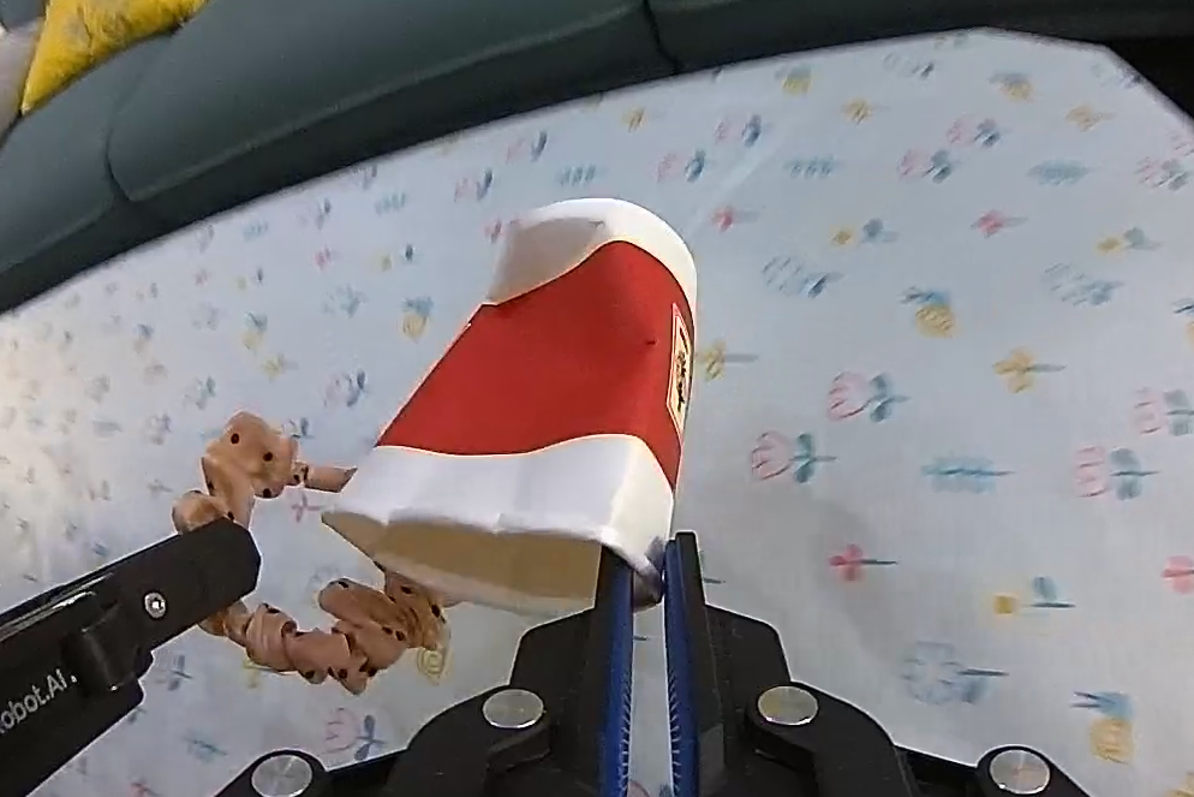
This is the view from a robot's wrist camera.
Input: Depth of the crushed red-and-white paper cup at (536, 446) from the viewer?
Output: ~12.8 centimeters
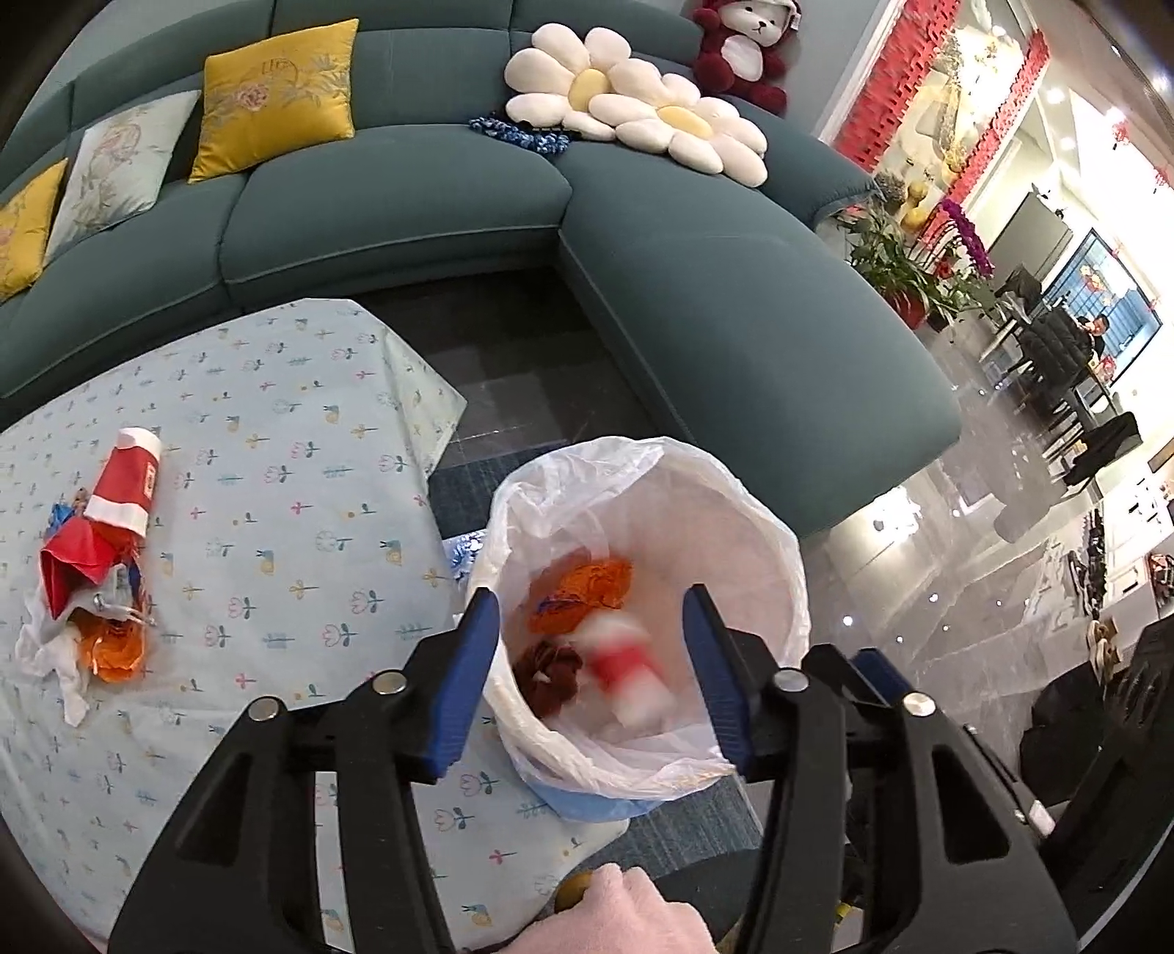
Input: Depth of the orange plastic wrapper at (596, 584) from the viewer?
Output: ~45.3 centimeters
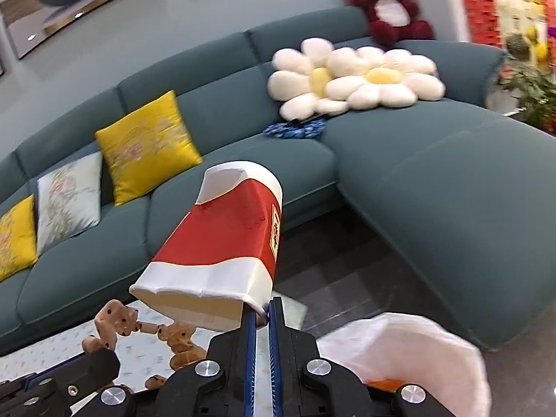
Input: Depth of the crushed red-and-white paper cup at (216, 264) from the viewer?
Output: ~12.9 centimeters
